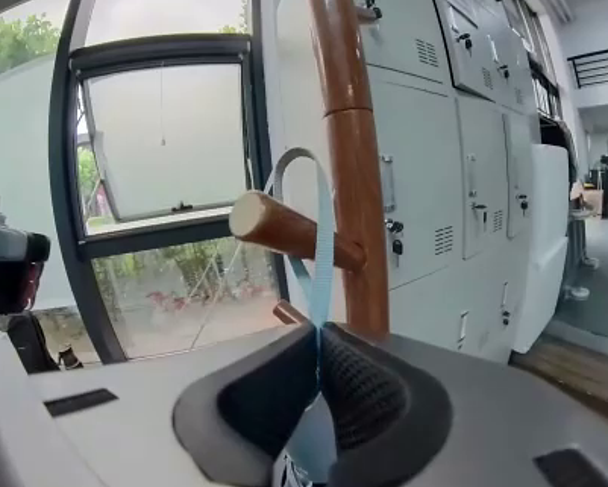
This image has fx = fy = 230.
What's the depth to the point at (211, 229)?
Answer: Around 104.0 cm.
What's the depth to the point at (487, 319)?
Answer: Around 68.0 cm.
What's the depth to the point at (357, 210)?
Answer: Around 13.2 cm.
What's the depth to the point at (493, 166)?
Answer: Around 53.2 cm.
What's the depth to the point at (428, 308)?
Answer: Around 52.3 cm.
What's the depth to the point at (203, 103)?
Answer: Around 98.4 cm.
